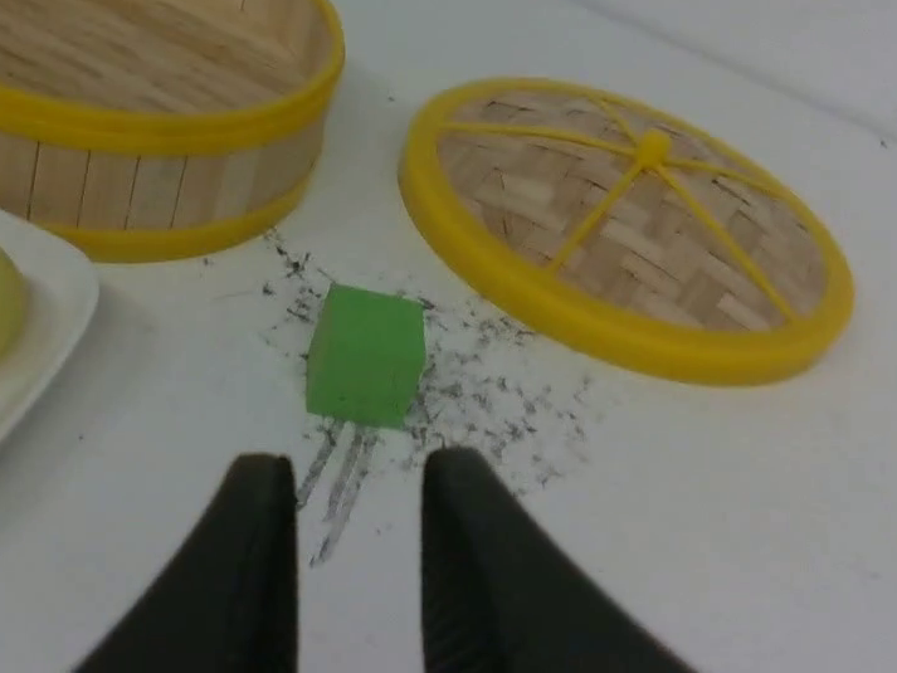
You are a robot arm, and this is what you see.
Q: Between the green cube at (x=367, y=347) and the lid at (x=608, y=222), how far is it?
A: Close to 164 millimetres.
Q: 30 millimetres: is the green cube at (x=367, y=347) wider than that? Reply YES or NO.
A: YES.
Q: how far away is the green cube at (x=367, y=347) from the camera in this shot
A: Approximately 390 millimetres.
